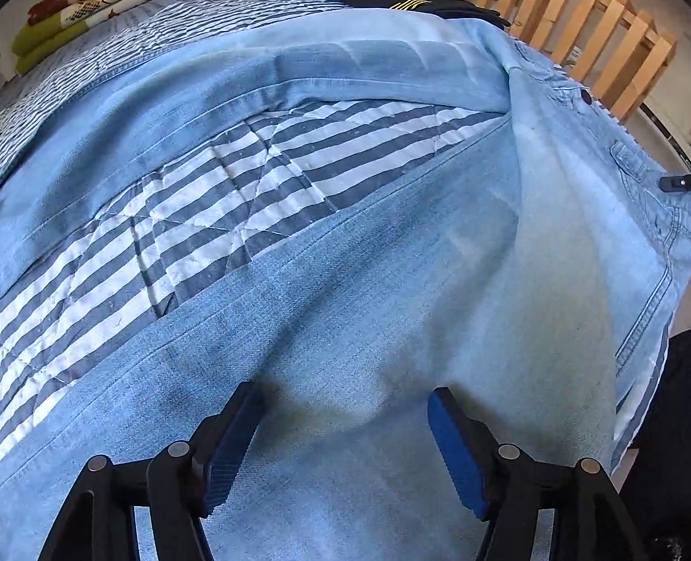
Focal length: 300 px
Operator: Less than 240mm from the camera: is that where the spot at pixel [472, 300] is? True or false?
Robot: True.
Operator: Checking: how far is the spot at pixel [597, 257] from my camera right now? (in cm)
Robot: 13.8cm from the camera.
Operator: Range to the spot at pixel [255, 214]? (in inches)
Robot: Roughly 6.0in.
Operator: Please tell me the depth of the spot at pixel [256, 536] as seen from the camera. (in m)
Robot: Its depth is about 0.084m.
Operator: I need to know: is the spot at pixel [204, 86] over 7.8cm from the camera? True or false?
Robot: True.
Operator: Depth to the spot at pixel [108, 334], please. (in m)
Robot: Looks like 0.118m.
